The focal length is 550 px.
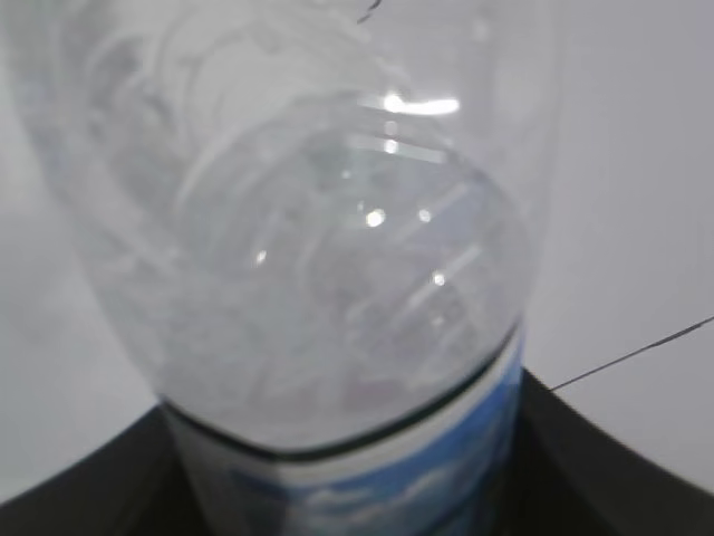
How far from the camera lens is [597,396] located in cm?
37.8

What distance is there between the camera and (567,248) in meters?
0.356

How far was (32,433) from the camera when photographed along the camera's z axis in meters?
0.246

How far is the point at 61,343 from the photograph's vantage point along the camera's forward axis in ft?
0.917

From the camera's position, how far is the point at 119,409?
28.2 centimetres

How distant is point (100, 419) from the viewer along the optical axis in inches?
10.73

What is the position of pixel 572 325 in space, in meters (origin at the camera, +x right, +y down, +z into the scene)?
(0.143, 0.052, 0.368)

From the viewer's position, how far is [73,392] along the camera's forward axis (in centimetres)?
27.0

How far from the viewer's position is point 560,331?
371mm

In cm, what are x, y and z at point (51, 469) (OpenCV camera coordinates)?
(-13.6, 9.8, 24.3)

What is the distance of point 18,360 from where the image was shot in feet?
0.851

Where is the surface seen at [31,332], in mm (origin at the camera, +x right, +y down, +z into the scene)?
(-161, 41, 271)
